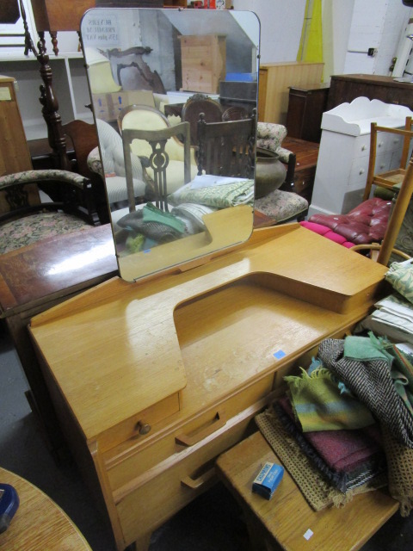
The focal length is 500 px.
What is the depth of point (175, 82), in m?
1.327
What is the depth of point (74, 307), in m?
1.393
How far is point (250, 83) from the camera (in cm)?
148.5
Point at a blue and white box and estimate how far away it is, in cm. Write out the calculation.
Location: (268, 479)
Opposite edges: (260, 494), (276, 464)
Apparent size = sqrt((276 - 260)^2 + (494 - 464)^2) = 34 px
Physical size ≈ 9.0 cm
Distance from the camera = focal length * physical size / apparent size = 500 * 9.0 / 34 = 132.4 cm
